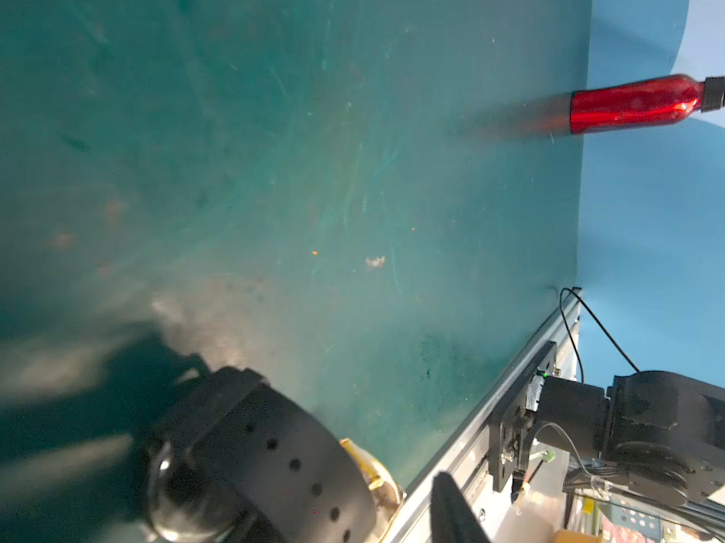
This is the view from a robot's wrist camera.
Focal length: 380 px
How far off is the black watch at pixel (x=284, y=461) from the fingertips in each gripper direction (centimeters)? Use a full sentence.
For the jaws to reach the black watch at pixel (x=284, y=461), they need to travel 1.8 cm left, 1.2 cm up and 0.7 cm back.
